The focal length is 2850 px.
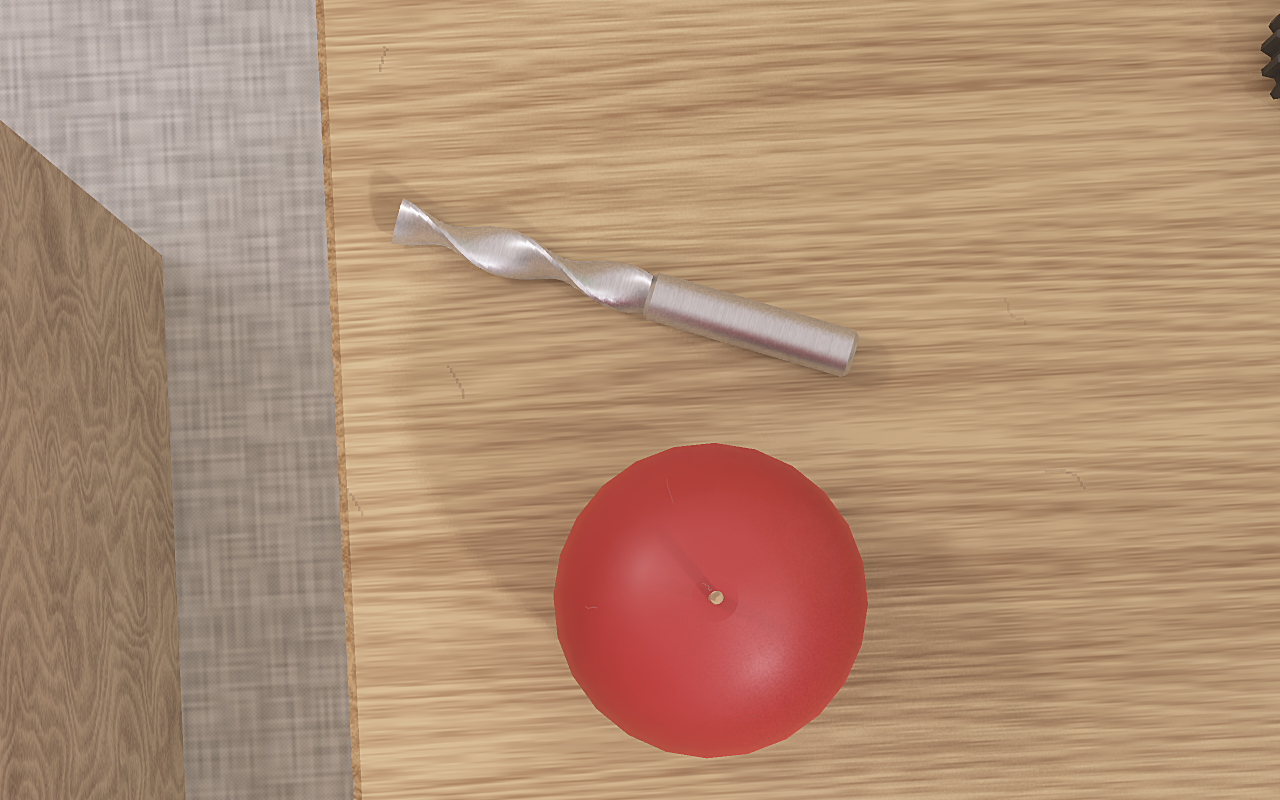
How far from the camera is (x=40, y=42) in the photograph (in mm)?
1563

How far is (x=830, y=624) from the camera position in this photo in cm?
55.8

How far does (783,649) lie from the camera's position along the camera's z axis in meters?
0.553

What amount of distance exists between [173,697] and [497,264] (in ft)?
3.101

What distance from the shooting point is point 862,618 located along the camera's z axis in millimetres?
571

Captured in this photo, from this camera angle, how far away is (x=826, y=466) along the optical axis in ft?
2.004

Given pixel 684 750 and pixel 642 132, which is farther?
pixel 642 132

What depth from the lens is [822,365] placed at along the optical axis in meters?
0.604

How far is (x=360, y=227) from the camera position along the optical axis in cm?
61.4

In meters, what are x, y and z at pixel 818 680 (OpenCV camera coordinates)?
(0.035, 0.055, 0.560)

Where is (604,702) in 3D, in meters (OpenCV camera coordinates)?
(-0.007, 0.060, 0.565)

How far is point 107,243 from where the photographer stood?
138.2 cm

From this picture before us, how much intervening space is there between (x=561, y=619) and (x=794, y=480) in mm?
54

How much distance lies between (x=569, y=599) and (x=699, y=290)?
7.9 cm

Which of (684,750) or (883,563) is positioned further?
(883,563)

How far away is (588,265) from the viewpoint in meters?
0.608

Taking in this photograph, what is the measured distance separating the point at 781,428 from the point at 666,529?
65 mm

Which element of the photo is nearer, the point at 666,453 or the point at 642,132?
the point at 666,453

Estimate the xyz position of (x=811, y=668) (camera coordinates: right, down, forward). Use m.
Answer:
(0.034, 0.052, 0.557)

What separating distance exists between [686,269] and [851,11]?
0.067 metres

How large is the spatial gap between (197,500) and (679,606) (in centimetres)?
102.3
